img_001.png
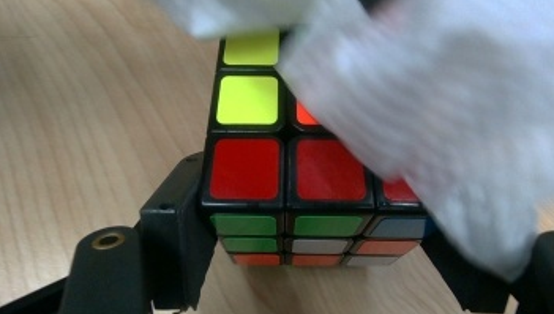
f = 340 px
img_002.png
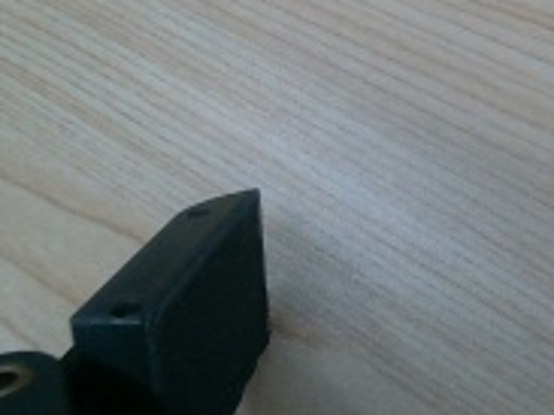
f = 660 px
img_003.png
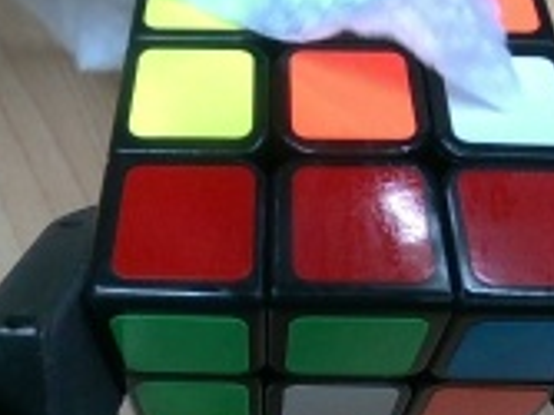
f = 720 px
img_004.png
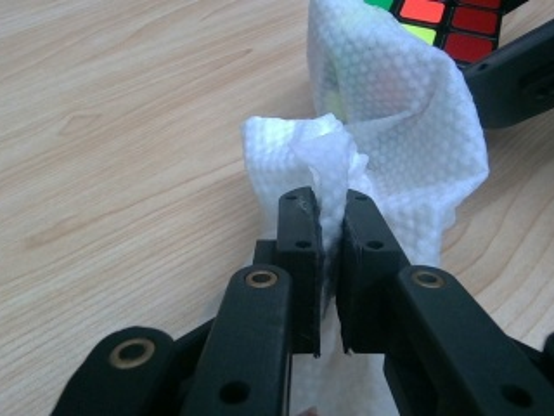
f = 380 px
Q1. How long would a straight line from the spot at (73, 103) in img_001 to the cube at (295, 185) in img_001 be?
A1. Approximately 5.5 inches.

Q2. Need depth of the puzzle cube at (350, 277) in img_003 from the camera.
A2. It's roughly 2.6 inches from the lens.

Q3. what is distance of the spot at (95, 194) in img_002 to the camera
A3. It's roughly 4.9 inches from the lens.

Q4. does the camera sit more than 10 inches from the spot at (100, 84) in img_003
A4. No

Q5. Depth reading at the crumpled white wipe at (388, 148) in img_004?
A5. Close to 4.4 inches.

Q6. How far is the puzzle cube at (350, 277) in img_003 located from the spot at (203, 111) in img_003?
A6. ~0.9 inches

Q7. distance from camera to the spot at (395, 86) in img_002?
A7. The spot at (395, 86) in img_002 sits about 4.9 inches away.

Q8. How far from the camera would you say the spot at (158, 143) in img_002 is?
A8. I'd estimate 5.1 inches.

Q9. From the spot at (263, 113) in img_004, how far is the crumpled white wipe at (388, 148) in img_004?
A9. I'd say 3.6 inches.

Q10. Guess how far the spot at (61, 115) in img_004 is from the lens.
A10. The depth is 7.6 inches.

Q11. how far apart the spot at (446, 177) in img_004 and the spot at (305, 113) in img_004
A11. Approximately 4.0 inches.

